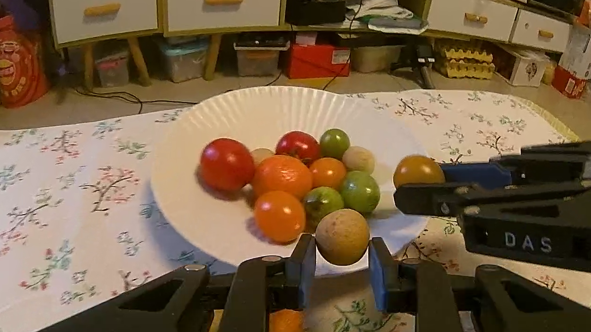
In reality, the red tomato is 0.039m wide.
The white paper plate lies at roughly 0.295m from the camera.
The direct distance between the red tomato at column 227, row 163 and the white paper plate at column 238, row 119 works out to 0.080m.
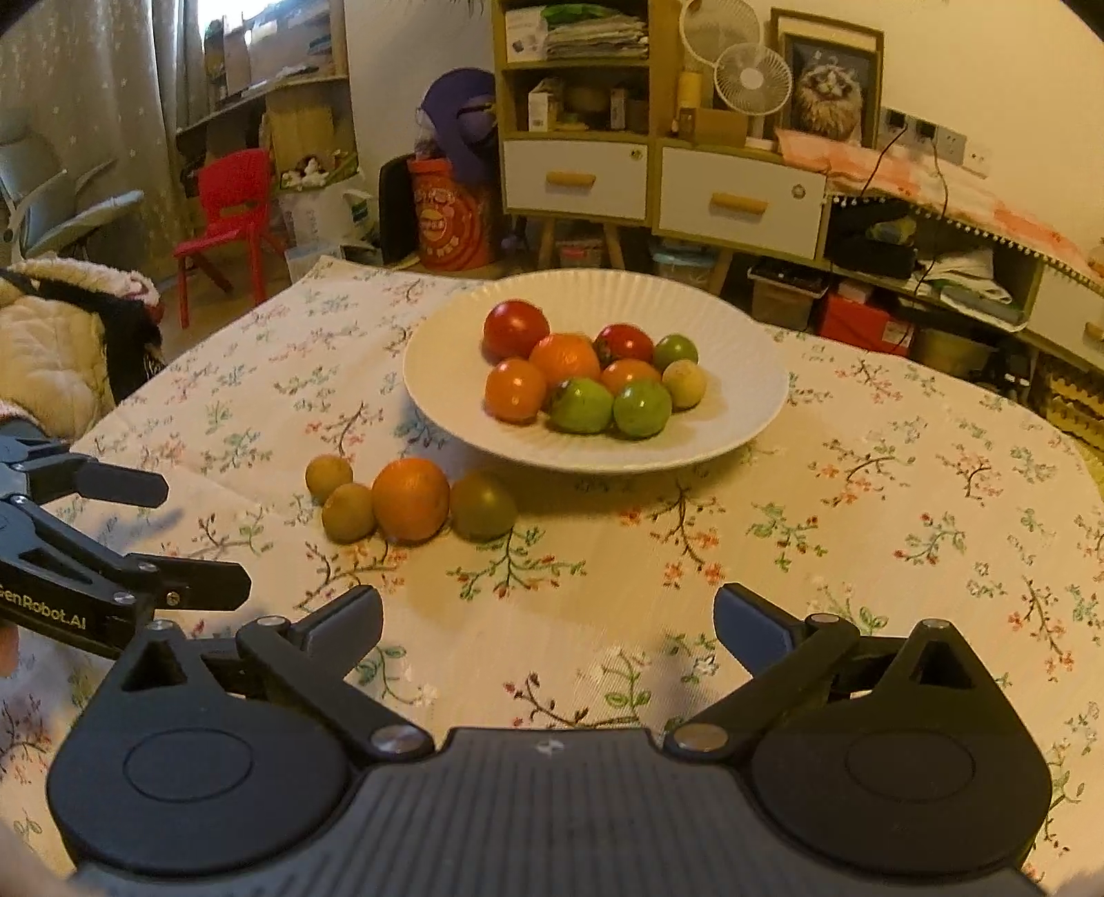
The orange lies at roughly 0.209m from the camera.
The direct distance between the red tomato at column 514, row 328 and the dark green-brown tomato at column 483, row 506 works out to 0.114m.
